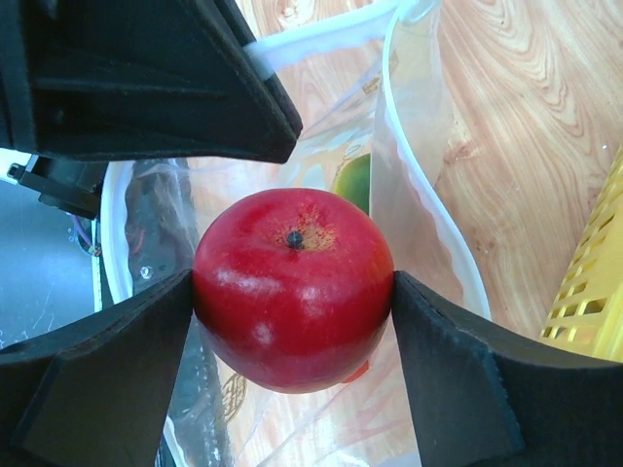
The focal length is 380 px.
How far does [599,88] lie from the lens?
13.28 inches

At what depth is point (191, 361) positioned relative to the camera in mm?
385

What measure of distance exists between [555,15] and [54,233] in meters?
0.618

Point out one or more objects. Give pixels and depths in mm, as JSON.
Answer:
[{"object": "red apple", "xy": [293, 286], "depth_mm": 117}]

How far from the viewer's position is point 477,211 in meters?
0.341

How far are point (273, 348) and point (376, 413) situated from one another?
246mm

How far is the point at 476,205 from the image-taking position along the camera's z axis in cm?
34.2

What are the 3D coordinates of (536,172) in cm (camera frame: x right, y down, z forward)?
(20.3, -5.2, 33.4)

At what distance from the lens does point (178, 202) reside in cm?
43.4

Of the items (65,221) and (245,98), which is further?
(65,221)

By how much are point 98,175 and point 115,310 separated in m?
0.275

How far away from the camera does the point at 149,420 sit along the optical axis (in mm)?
108

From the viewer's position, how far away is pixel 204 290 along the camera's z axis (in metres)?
0.128

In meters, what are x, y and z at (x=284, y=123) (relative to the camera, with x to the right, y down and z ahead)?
(-0.008, -0.036, 0.128)

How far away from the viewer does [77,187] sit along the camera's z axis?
321 mm

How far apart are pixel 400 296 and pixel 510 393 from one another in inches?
2.79

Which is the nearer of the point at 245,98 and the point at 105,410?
the point at 105,410

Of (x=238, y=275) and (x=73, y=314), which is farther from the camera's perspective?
(x=73, y=314)
